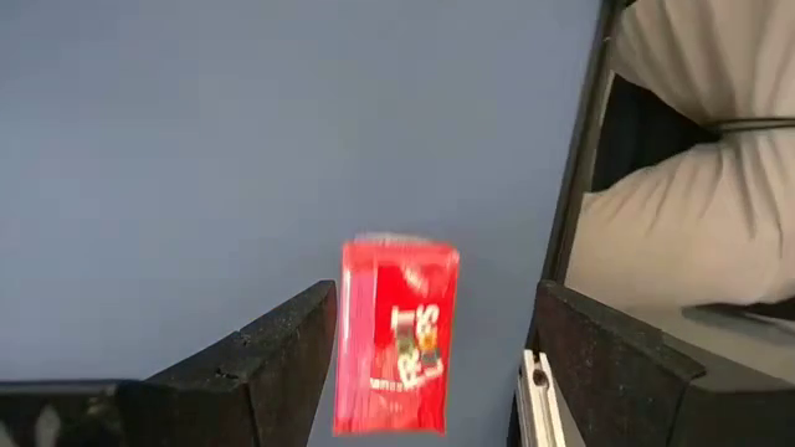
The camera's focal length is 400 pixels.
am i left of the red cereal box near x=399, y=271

no

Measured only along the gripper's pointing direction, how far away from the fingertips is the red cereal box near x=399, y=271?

about 4.5 centimeters

